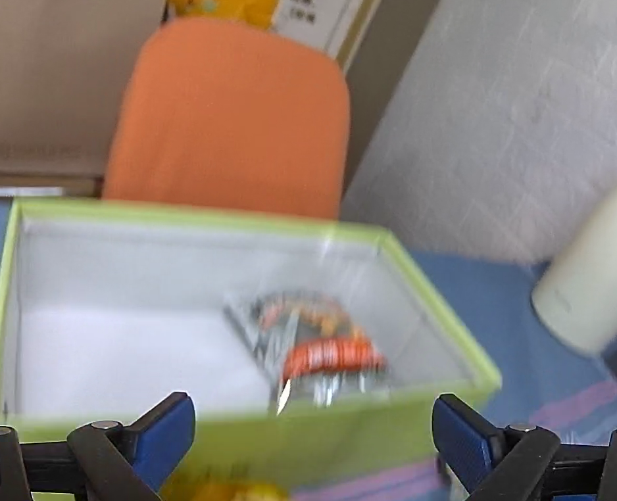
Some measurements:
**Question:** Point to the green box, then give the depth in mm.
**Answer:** x=58, y=242, 283 millimetres

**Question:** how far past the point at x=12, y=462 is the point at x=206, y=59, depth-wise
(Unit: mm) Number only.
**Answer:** 571

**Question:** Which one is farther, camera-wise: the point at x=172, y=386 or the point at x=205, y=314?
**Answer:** point at x=205, y=314

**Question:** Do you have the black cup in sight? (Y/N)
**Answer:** N

